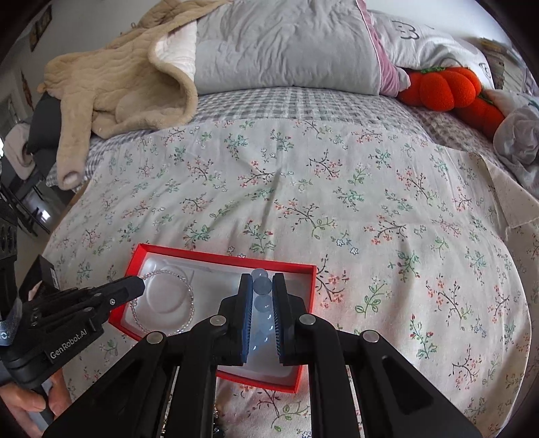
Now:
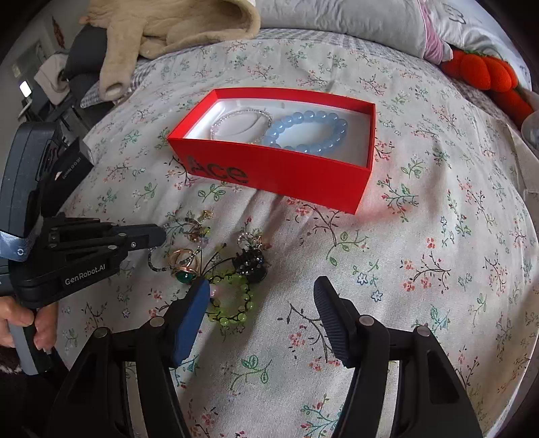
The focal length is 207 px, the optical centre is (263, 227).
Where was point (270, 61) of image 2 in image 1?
[209, 153]
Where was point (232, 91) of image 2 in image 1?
[159, 247]
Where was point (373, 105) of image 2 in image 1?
[313, 271]
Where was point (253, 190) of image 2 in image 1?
hidden
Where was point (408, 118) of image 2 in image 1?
[368, 209]
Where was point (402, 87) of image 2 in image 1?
[359, 157]
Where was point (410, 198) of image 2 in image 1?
hidden
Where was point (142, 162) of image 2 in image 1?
hidden
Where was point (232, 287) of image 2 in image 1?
out of view
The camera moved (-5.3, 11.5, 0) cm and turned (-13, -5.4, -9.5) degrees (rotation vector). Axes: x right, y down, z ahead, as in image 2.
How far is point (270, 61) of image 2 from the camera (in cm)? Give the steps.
In image 1: (209, 153)
Lens distortion: too large to triangulate
Depth ≈ 33.0 cm
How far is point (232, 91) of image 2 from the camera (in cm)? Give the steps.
In image 1: (159, 247)
Lens distortion: too large to triangulate
Depth ≈ 19.6 cm
